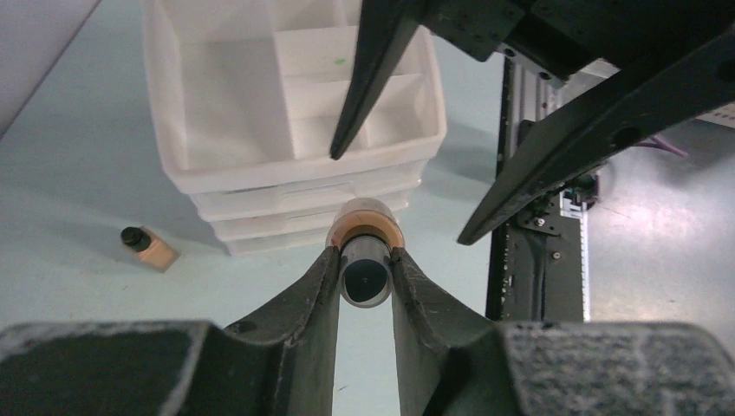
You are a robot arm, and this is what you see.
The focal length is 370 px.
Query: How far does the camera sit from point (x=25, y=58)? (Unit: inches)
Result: 20.9 inches
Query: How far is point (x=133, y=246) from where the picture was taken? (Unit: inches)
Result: 15.8 inches
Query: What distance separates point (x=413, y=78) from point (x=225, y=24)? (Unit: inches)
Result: 7.5 inches
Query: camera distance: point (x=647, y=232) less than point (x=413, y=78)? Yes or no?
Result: No
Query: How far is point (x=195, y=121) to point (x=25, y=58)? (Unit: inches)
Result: 16.4 inches
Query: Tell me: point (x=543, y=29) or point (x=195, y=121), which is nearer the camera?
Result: Point (x=543, y=29)
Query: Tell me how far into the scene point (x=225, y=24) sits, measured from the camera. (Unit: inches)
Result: 14.1 inches
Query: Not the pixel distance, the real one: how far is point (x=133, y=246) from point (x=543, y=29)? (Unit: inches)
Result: 16.7 inches
